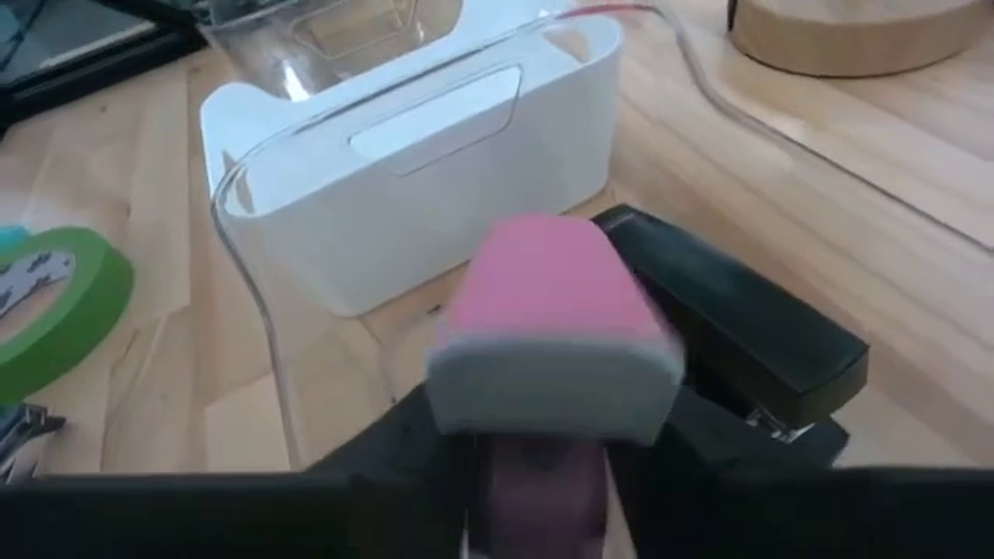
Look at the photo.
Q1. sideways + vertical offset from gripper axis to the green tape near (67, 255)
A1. 0.281 metres left, 0.039 metres down

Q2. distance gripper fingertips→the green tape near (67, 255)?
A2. 0.351 metres

